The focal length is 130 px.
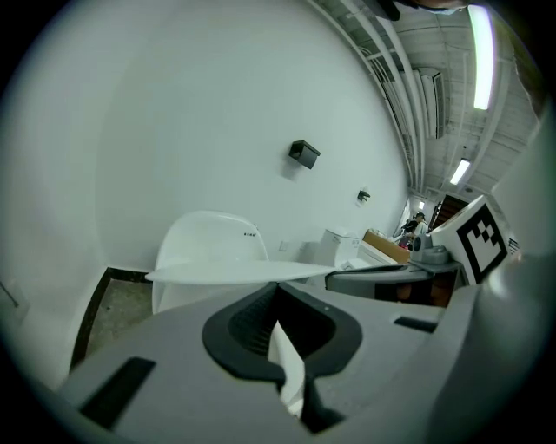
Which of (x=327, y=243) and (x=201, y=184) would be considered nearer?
(x=201, y=184)

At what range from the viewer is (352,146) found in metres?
1.11

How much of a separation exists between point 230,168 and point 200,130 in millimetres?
250

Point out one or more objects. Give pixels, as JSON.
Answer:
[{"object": "lid", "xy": [253, 270]}]

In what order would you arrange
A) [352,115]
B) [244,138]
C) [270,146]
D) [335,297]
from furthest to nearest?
[352,115] > [270,146] > [244,138] > [335,297]

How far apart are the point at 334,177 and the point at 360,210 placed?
0.83 m

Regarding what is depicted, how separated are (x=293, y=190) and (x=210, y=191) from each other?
548 millimetres

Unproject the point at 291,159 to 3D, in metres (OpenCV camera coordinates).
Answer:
(0.089, -0.410, 0.827)

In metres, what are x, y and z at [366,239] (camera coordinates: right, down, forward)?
(1.544, 0.344, 2.036)

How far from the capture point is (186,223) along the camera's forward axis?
38.1 centimetres

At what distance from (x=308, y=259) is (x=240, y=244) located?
1.03 m

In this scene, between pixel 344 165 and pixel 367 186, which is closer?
pixel 344 165

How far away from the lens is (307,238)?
120.6 centimetres

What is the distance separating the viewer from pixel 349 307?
6.1 cm

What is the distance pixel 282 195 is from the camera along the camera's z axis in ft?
2.93

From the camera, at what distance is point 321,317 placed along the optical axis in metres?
0.06

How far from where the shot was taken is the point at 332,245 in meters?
0.97

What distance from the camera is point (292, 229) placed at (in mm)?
1057
